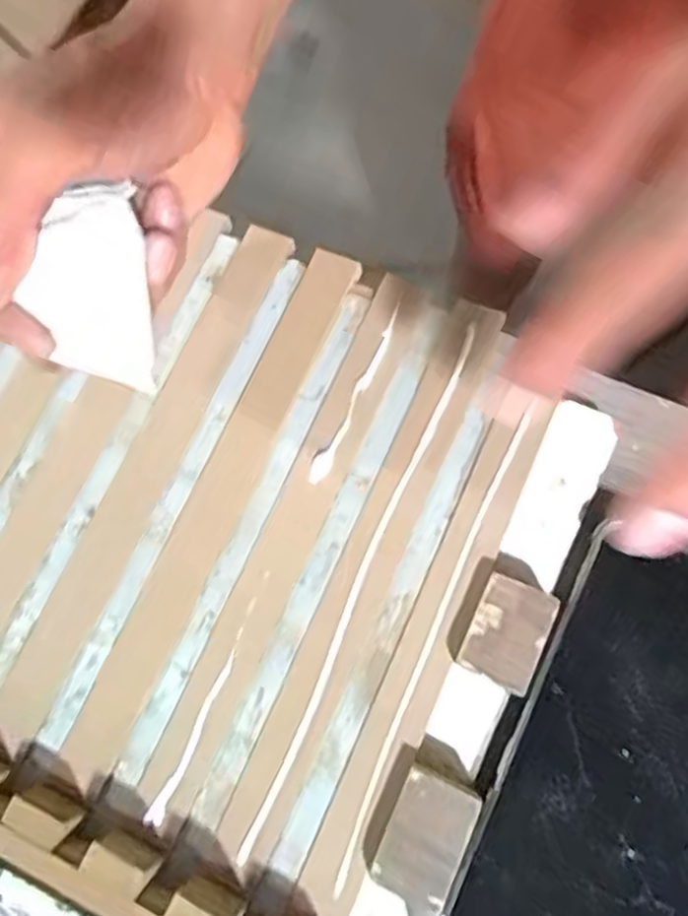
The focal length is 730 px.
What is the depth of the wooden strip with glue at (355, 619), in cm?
26.8
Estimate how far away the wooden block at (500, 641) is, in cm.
25.6
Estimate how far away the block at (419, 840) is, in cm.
24.0
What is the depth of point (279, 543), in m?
0.28
